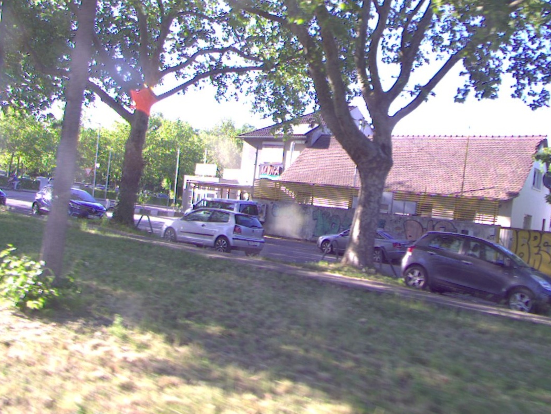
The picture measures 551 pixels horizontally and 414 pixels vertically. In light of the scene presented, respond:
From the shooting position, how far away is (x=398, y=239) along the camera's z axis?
22.5m

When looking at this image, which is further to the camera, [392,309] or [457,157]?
[457,157]

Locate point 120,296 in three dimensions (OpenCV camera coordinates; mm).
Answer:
(-2017, 1153, 7191)

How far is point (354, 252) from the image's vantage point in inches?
529

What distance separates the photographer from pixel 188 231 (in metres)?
18.0

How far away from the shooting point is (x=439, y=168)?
92.0ft

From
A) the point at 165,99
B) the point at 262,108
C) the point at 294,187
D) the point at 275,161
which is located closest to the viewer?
the point at 165,99

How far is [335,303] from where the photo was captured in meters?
8.08

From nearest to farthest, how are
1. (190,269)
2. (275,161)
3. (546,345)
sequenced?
(546,345), (190,269), (275,161)

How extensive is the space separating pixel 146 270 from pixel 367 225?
6.09 meters

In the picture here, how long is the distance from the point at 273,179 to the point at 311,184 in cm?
637

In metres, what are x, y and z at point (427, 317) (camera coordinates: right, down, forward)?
(2.24, 1.56, 7.34)

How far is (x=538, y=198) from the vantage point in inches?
1040

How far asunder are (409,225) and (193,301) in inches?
782

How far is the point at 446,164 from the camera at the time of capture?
1106 inches

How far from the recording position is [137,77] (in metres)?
22.5

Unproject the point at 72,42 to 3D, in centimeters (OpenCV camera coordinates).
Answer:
(-207, -164, 580)

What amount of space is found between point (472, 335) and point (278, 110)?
61.6ft

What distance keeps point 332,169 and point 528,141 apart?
11902 mm

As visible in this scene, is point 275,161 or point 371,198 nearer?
point 371,198

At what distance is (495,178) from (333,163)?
11016 millimetres

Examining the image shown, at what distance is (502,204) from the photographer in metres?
24.1

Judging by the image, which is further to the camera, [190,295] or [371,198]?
[371,198]
